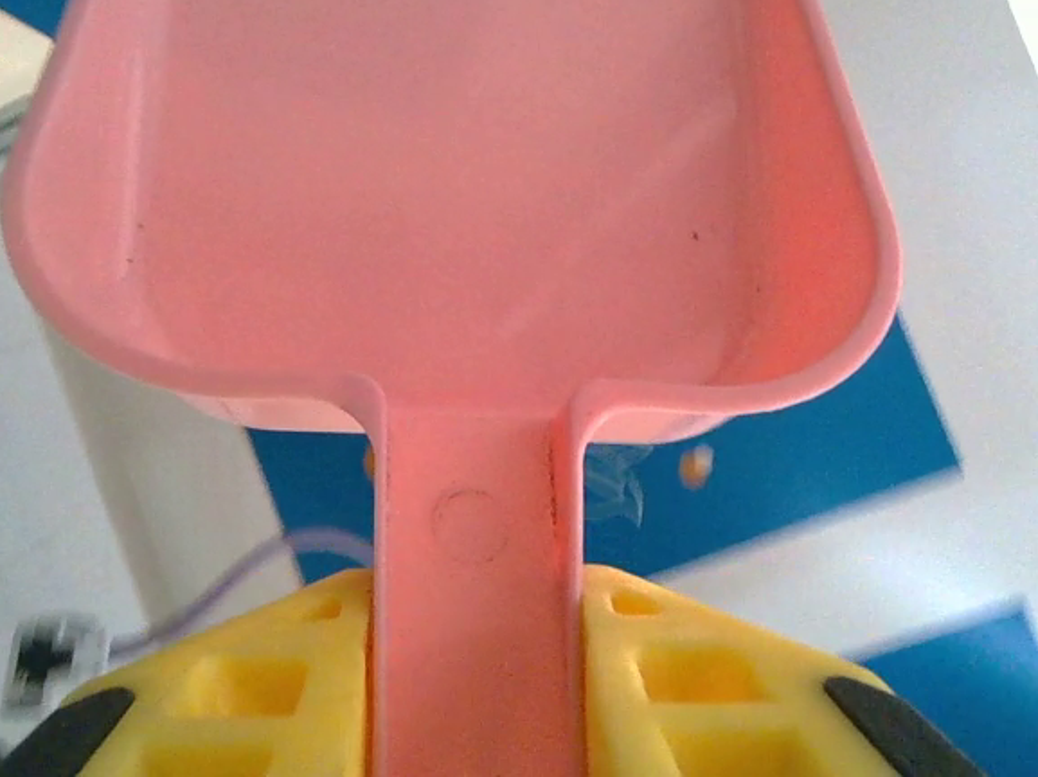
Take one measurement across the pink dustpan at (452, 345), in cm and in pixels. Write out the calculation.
Actual span ~ 10.9 cm
Endpoints: (81, 345), (873, 345)
Apparent span = 873 - 81 = 792 px
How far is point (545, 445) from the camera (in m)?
0.090
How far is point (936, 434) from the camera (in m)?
0.625
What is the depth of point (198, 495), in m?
0.721
